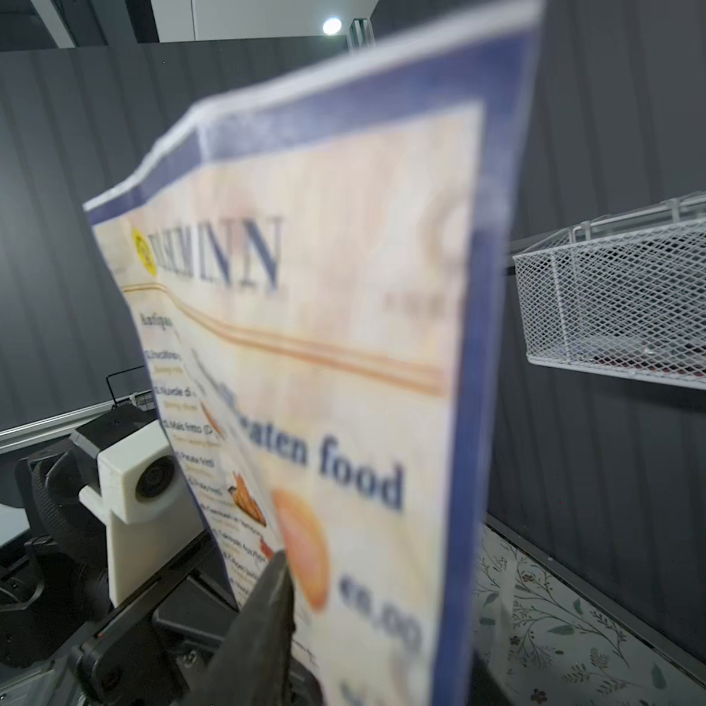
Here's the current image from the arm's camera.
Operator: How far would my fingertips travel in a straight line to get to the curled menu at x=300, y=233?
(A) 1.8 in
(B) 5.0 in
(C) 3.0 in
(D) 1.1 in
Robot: C
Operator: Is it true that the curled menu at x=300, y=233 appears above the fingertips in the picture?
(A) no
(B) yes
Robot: B
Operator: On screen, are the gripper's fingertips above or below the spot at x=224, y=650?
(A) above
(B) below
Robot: A
